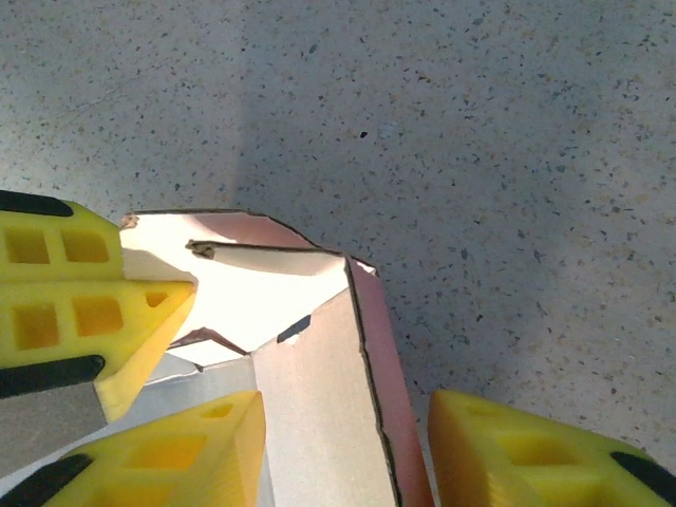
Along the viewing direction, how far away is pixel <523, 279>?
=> The depth is 183 mm.
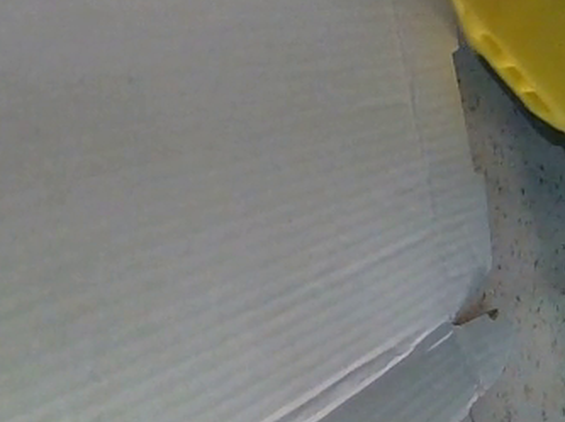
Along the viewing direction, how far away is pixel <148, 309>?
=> The depth is 131 mm.
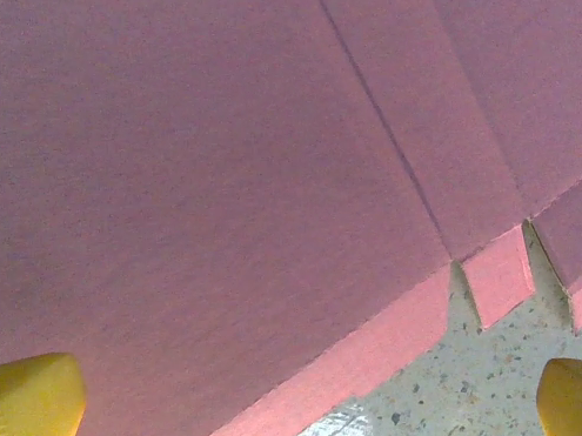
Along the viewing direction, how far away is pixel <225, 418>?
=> The depth is 133 mm.
